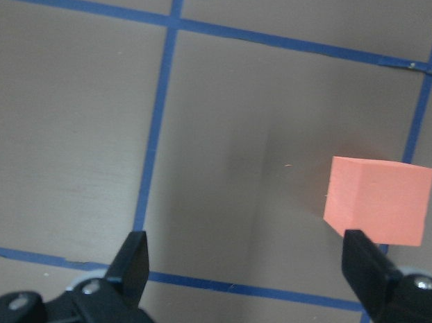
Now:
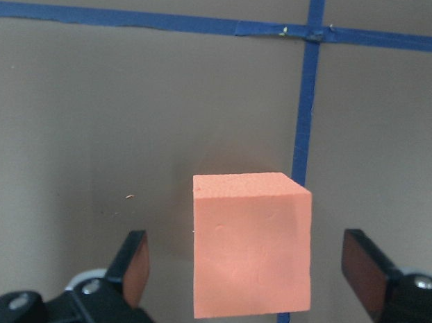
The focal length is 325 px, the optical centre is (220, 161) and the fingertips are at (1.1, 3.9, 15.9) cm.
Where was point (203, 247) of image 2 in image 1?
[361, 195]
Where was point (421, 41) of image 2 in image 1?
out of view
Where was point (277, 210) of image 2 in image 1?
[410, 177]
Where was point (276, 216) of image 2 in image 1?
[409, 181]
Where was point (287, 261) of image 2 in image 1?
[411, 211]
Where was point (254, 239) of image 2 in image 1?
[393, 194]
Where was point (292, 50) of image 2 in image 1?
[414, 78]
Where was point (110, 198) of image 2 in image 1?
[274, 165]
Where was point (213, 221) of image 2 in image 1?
[370, 179]
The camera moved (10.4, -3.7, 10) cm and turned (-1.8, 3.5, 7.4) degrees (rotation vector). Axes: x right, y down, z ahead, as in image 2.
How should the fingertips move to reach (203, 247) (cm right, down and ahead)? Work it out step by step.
Match in image 1: (361, 195)
Lens distortion: small
With the camera's turn undone = (361, 195) rotated by (1.8, -3.5, -7.4) degrees = (340, 167)
Shift in x = 340 - 203 = 137 px
Pixels from centre = 340 - 220 = 120 px
Depth = (focal length * move right - pixels from centre * move ahead) / shift = (325 * 10.4 - 120 * 10) / 137 = (3380 - 1200) / 137 = 2180 / 137 = 15.9 cm
Right of the camera = (x - centre x) * depth / focal length = (203 - 220) * 15.9 / 325 = -0.8 cm
Down from the camera = (y - centre y) * depth / focal length = (247 - 161) * 15.9 / 325 = 4.2 cm
From the fingertips = (right, down, depth) - fingertips = (-0.8, 4.2, 15.9) - (1.1, 3.9, 15.9) = (-1.9, 0.3, 0.0) cm
Would the fingertips close on that exact spot? maybe
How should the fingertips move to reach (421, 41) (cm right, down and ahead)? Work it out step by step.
Match in image 1: out of view, so can't triangulate
Depth ≈ 21.2 cm
Right of the camera = (x - centre x) * depth / focal length = (421 - 220) * 21.2 / 325 = 13.1 cm
Down from the camera = (y - centre y) * depth / focal length = (41 - 161) * 21.2 / 325 = -7.8 cm
From the fingertips = (right, down, depth) - fingertips = (13.1, -7.8, 21.2) - (1.1, 3.9, 15.9) = (12.0, -11.7, 5.3) cm
Would the fingertips close on that exact spot? no
